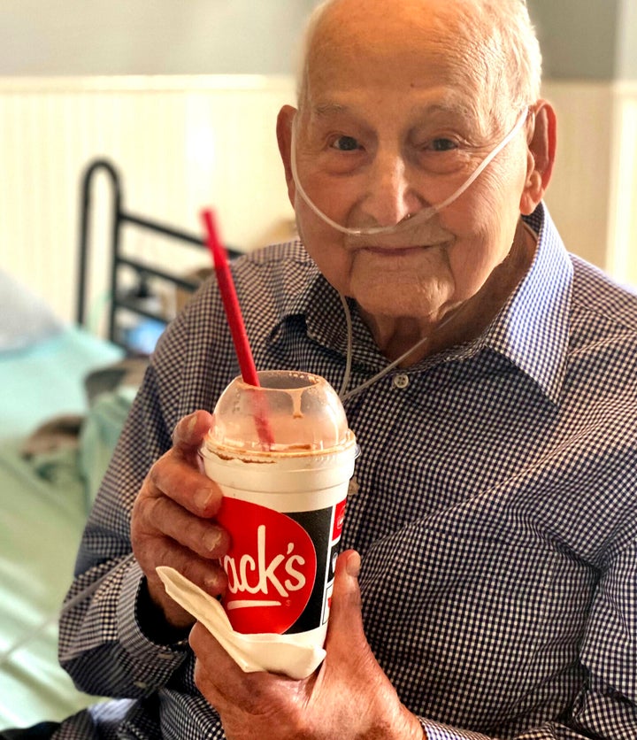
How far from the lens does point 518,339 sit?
0.98m

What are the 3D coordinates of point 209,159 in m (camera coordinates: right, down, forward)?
(-0.40, -0.77, 3.74)

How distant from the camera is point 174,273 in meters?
3.67

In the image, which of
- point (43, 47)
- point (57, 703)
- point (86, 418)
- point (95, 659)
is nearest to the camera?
point (95, 659)

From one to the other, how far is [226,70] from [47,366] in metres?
1.45

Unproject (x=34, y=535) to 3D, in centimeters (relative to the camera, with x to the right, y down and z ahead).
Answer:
(-56, 33, 199)

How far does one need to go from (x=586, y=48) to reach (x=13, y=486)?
7.70ft

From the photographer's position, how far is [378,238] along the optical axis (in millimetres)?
913

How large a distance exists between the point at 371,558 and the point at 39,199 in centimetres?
276

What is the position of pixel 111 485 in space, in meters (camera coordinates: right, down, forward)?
(-0.24, 0.13, 1.17)

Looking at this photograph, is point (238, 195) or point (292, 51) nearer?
point (292, 51)

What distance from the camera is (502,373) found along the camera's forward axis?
100 cm

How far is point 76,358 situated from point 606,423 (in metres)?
2.24

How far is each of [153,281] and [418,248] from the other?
9.17 ft

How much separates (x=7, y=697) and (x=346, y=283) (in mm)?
942

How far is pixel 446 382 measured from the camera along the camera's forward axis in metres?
1.01

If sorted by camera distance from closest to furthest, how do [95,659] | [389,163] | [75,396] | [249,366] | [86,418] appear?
[249,366], [389,163], [95,659], [86,418], [75,396]

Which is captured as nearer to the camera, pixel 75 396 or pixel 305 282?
pixel 305 282

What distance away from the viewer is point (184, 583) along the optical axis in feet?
2.54

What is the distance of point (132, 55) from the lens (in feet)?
11.6

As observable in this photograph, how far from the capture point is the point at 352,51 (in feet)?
2.92

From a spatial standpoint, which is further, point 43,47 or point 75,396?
point 43,47

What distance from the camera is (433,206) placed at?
2.96ft
